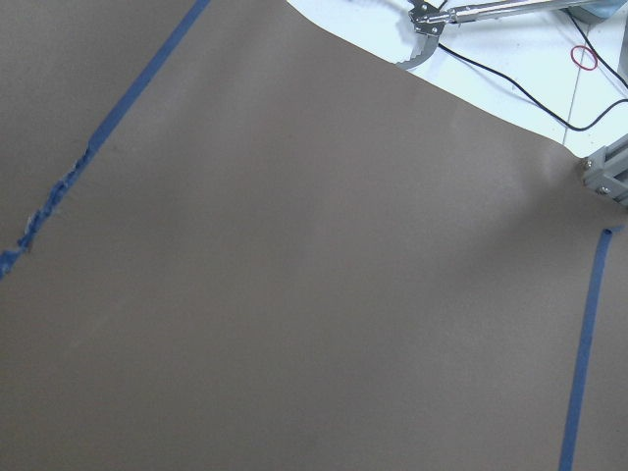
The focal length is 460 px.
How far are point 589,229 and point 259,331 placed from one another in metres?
0.296

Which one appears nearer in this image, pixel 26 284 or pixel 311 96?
pixel 26 284

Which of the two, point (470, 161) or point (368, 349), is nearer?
point (368, 349)

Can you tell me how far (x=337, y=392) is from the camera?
0.993 ft

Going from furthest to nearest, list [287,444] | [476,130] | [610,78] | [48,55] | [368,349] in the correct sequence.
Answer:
1. [610,78]
2. [476,130]
3. [48,55]
4. [368,349]
5. [287,444]

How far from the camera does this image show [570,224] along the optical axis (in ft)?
1.283

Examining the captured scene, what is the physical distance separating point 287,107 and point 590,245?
281 mm

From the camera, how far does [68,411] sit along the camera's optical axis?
268 millimetres

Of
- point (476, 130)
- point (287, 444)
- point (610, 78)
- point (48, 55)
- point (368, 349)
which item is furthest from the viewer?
point (610, 78)

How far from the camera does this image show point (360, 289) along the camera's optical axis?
1.086ft

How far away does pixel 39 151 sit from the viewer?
1.044 feet

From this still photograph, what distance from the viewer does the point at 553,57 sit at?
613mm

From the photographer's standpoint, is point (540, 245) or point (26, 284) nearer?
point (26, 284)

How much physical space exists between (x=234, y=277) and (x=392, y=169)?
0.156 m

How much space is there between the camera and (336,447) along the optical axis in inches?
11.43

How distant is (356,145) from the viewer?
0.374 meters

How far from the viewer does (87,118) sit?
0.334 m

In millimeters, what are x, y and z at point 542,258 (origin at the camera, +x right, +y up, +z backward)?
(186, -17, -373)

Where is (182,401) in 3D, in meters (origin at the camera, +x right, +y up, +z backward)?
(-0.082, -0.101, -0.282)

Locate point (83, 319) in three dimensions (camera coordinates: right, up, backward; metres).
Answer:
(-0.145, -0.051, -0.287)

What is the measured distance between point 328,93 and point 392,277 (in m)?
0.165

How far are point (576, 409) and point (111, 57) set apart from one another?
0.441 m

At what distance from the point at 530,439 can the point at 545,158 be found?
23.7cm
